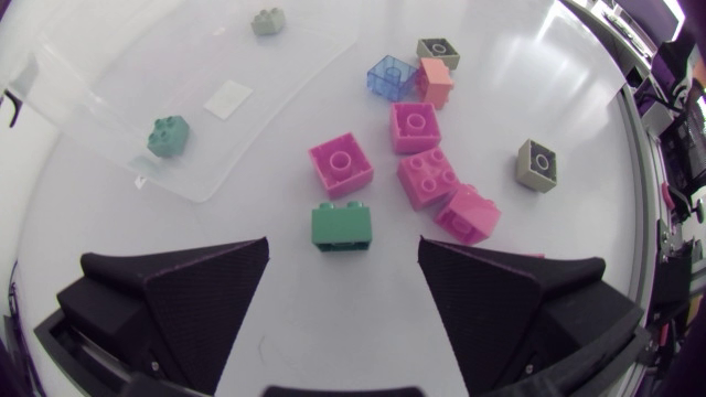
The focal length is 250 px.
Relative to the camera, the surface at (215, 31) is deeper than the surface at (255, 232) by 12.0 cm.
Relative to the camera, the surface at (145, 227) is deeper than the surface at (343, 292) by 2.2 cm.
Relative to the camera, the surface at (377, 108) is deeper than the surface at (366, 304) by 6.0 cm.
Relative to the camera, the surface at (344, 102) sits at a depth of 20.3 cm.
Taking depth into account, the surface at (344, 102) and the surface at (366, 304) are 15.6 cm apart.
